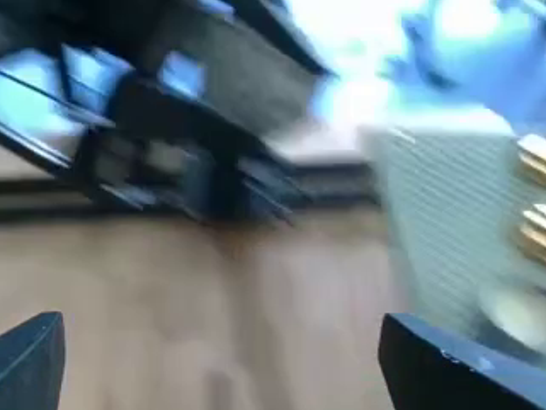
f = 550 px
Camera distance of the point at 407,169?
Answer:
55.3 cm
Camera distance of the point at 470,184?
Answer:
54.3 cm
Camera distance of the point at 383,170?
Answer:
54.9 cm
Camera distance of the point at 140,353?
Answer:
55.2 cm
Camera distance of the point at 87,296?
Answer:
59.6 cm
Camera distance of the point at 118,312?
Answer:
58.5 cm
